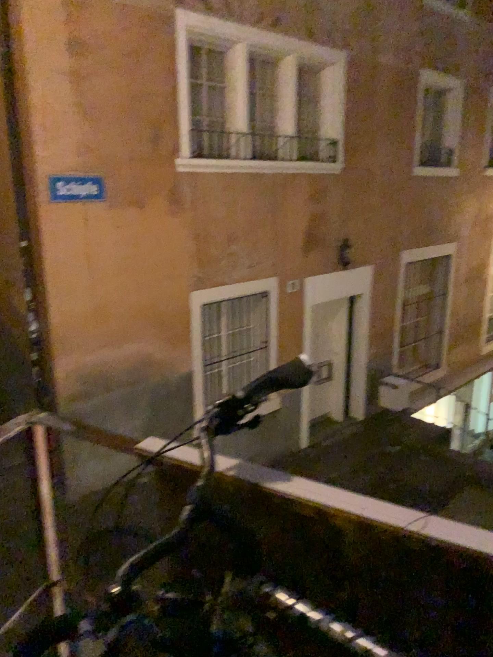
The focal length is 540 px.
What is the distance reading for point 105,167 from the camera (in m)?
4.76

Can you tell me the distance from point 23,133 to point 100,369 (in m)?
2.10

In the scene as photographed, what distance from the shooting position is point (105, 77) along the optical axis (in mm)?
4621

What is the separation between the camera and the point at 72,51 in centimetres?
439

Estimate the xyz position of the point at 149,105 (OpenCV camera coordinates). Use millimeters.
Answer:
(-882, -1975, 4957)

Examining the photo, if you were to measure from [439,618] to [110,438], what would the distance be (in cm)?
65

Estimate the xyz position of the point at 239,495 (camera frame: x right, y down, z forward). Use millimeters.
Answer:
(-12, 310, 966)

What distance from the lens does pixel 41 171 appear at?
443cm

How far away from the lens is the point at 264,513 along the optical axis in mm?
984

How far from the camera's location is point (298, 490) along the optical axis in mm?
896

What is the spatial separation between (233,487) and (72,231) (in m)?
4.15

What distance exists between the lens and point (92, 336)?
491cm

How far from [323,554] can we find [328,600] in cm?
10

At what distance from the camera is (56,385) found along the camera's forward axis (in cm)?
487

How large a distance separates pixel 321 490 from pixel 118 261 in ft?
14.3

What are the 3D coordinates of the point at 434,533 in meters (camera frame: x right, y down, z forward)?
(0.27, 0.31, 0.79)

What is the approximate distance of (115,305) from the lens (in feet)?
16.4
